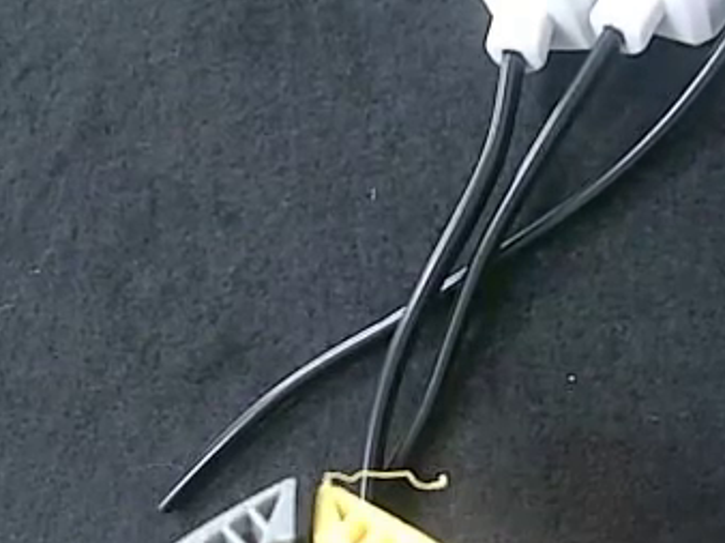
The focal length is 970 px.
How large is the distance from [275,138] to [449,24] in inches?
1.61

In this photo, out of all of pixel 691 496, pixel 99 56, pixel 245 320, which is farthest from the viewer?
pixel 99 56

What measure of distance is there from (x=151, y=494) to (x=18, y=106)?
0.102 metres

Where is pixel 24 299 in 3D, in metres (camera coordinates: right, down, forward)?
(-0.073, 0.006, 0.212)

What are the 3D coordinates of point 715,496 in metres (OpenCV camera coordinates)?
(0.054, 0.034, 0.147)

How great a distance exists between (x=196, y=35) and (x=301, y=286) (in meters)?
0.068

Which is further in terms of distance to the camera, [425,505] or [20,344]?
[20,344]

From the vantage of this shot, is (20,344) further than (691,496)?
Yes

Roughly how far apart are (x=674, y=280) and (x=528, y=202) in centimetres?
2.9

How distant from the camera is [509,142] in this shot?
0.171 m

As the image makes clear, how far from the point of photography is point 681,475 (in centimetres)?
15.0

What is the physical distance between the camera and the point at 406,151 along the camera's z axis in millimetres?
189

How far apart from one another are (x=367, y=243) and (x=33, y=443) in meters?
0.081

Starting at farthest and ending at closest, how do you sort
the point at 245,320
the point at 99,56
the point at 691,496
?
1. the point at 99,56
2. the point at 245,320
3. the point at 691,496

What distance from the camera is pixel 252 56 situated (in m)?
0.211

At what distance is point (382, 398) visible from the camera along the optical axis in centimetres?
16.7

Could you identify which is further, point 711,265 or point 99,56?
point 99,56

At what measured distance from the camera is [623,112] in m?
0.174

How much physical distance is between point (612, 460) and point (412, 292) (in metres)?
0.043

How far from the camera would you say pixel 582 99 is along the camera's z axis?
0.165 metres

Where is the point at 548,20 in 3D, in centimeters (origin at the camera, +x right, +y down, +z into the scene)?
(3.1, -4.2, 16.8)

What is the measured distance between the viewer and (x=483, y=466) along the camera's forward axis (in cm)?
16.2

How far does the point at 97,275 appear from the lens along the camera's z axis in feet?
0.677
